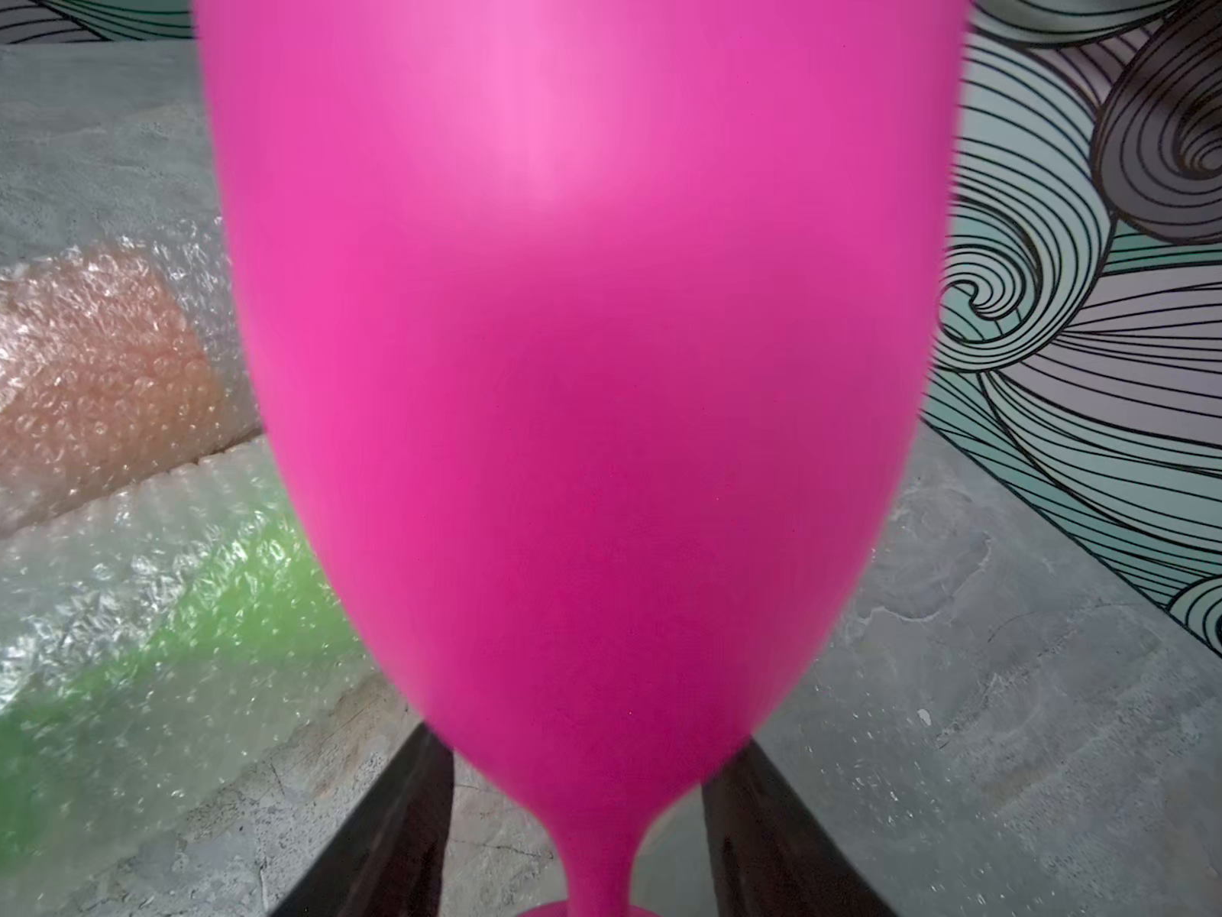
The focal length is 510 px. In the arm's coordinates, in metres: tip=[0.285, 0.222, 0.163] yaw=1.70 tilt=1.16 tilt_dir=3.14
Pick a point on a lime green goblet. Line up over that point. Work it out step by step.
Lime green goblet: pixel (138, 675)
Spot straight below the gripper: (461, 829)
Offset right in the picture ≈ -0.107 m
Offset up in the picture ≈ 0.026 m
Picture right, in the arm's axes = (cos(yaw), sin(yaw)) = (cos(1.70), sin(1.70)) = (-0.129, 0.992)
Picture up, in the arm's axes = (-sin(yaw), cos(yaw)) = (-0.992, -0.129)
Move = offset right * picture right + offset up * picture up = -0.107 * (-0.129, 0.992) + 0.026 * (-0.992, -0.129) = (-0.012, -0.109) m
Target = tip + move = (0.285, 0.222) + (-0.012, -0.109) = (0.273, 0.113) m
Distance to move = sqrt((-0.012)^2 + (-0.109)^2) = 0.110 m
Lined up before the move (within 0.02 m)? 0.110 >= 0.02, so no
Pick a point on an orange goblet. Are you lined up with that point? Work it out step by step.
Orange goblet: pixel (82, 358)
Spot straight below the gripper: (461, 829)
Offset right in the picture ≈ -0.173 m
Offset up in the picture ≈ 0.129 m
Picture right, in the arm's axes = (cos(yaw), sin(yaw)) = (cos(1.70), sin(1.70)) = (-0.129, 0.992)
Picture up, in the arm's axes = (-sin(yaw), cos(yaw)) = (-0.992, -0.129)
Move = offset right * picture right + offset up * picture up = -0.173 * (-0.129, 0.992) + 0.129 * (-0.992, -0.129) = (-0.106, -0.188) m
Target = tip + move = (0.285, 0.222) + (-0.106, -0.188) = (0.179, 0.034) m
Distance to move = sqrt((-0.106)^2 + (-0.188)^2) = 0.216 m
Lined up (within 0.02 m)? 0.216 >= 0.02, so no
